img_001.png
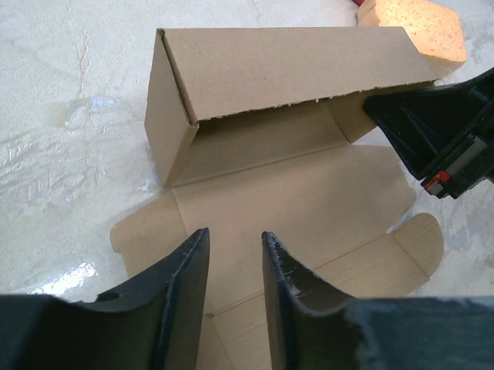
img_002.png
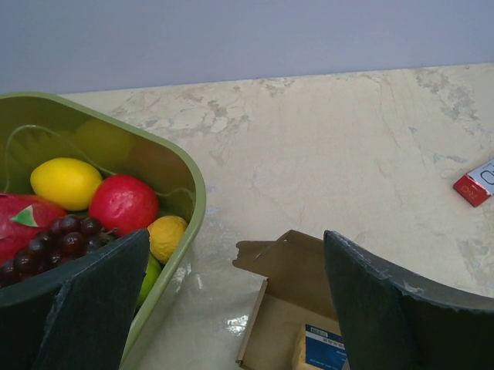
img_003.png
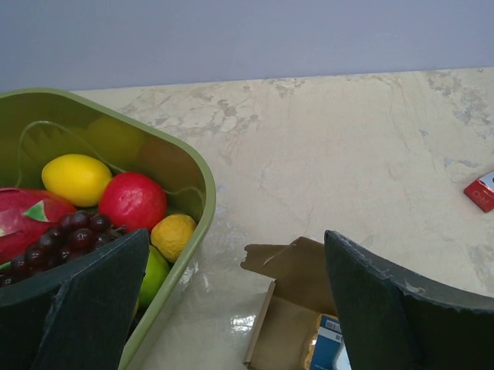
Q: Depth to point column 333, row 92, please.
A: 61.3 cm
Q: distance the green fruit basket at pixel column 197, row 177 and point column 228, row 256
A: 15.5 cm
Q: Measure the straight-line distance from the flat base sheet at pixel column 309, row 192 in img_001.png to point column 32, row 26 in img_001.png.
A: 26.2 cm
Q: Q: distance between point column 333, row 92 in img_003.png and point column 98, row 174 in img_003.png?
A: 46.5 cm
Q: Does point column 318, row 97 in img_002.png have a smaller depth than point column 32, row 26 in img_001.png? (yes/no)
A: no
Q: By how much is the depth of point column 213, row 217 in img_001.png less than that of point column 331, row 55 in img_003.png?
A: 36.7 cm
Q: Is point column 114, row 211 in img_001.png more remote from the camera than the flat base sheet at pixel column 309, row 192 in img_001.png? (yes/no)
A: no
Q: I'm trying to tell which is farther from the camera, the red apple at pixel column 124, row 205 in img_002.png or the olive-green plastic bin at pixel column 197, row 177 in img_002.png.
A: the red apple
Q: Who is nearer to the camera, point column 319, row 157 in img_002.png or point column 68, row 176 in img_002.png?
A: point column 68, row 176 in img_002.png
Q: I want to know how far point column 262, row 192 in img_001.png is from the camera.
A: 24.9 cm
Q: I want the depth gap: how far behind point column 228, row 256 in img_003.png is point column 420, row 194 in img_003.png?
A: 8.3 cm
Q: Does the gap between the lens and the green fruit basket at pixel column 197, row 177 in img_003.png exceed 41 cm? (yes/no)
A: no
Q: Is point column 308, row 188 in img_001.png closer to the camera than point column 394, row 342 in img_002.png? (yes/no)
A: no
